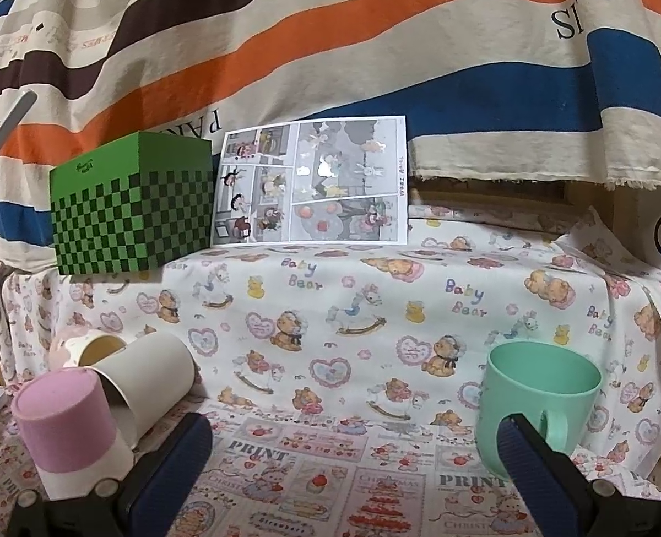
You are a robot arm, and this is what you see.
- Please tell me whether point (102,103) or point (447,60) is farther from the camera.
- point (102,103)
- distance camera point (240,174)
Use m.
- 0.388 m
- how far away is point (310,332) from the camera in this shot
Use m.
- 0.275 m
- How far off is point (314,126) from whoever took this picture? Use m.
- 0.380 m
- Say the depth of point (338,152). Use m.
- 0.370 m
- How far is point (633,269) from where the picture was taken? Use m.
- 0.243 m
